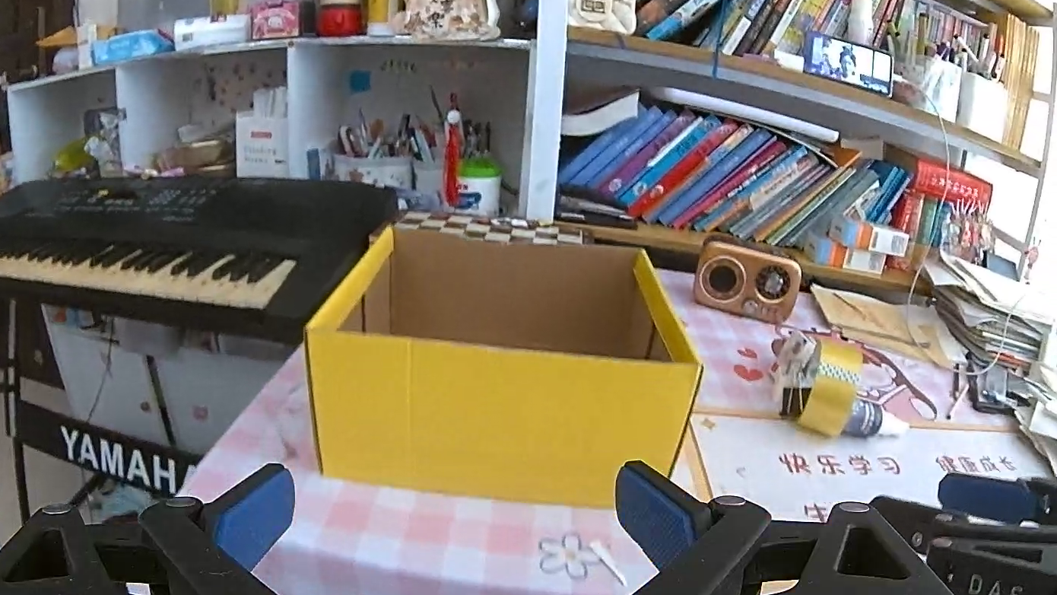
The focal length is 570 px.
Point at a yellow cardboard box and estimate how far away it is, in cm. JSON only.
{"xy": [477, 369], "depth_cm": 32.7}
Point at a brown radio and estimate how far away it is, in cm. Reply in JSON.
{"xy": [744, 279], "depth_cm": 64.1}
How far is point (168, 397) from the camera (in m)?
1.195
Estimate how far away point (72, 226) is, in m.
0.775
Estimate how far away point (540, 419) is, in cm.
33.7
